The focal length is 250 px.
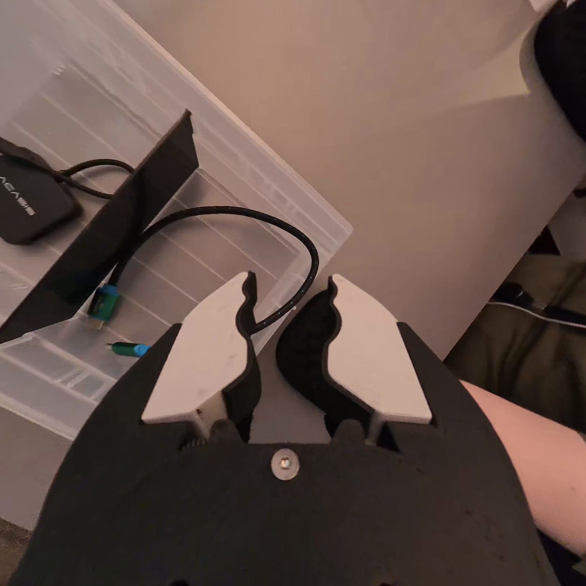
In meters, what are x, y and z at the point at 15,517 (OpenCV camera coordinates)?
(-0.264, 0.214, 0.234)

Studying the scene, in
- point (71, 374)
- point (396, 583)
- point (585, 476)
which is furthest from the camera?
point (585, 476)

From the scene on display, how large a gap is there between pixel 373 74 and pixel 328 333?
0.288 m

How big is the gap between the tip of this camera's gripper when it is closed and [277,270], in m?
0.124

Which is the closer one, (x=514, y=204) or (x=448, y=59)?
(x=448, y=59)

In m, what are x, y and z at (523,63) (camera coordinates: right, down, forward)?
(0.289, -0.288, 0.309)

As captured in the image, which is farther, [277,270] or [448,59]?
[448,59]

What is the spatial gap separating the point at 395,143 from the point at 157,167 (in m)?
0.254

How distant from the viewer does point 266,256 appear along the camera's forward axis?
262 mm

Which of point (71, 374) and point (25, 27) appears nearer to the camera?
point (71, 374)

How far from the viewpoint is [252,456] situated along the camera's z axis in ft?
0.167

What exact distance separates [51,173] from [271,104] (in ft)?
0.676

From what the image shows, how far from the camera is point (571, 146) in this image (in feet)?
1.103

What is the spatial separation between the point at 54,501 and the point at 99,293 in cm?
22.1

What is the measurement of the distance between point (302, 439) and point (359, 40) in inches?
17.64

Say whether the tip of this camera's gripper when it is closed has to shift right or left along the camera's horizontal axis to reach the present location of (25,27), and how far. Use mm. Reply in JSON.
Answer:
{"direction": "left", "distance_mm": 221}

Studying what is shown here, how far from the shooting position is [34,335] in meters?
0.183

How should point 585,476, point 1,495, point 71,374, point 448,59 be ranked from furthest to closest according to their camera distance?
point 448,59, point 1,495, point 585,476, point 71,374

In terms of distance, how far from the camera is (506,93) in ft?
1.009

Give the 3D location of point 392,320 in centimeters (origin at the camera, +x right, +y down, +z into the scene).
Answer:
(3.8, 1.0, 9.4)

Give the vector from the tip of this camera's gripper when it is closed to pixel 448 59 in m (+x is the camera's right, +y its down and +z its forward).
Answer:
(0.182, -0.263, 0.143)

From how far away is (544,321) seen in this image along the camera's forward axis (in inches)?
13.67

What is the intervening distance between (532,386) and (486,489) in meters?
0.391

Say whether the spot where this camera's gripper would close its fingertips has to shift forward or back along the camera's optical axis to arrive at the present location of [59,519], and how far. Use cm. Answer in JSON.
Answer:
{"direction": "back", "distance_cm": 9.8}

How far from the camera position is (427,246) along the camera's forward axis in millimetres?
304

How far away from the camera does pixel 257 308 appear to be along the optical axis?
10.42 inches

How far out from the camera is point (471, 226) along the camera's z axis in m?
0.315
